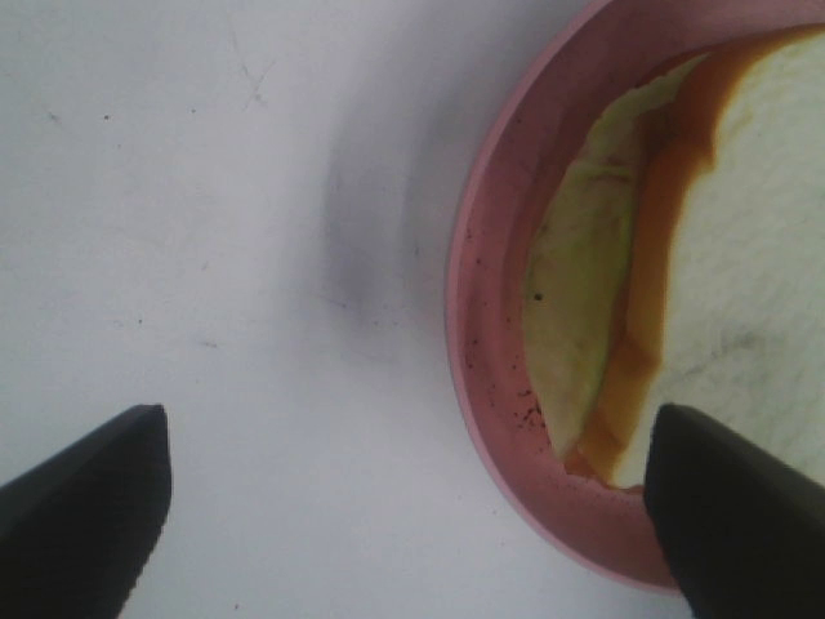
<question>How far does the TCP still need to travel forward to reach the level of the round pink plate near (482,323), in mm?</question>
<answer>96 millimetres</answer>
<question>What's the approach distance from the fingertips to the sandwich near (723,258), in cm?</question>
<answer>6.7 centimetres</answer>
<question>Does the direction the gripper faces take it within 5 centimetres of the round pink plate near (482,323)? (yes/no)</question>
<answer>yes</answer>
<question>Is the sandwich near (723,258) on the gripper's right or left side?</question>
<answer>right</answer>
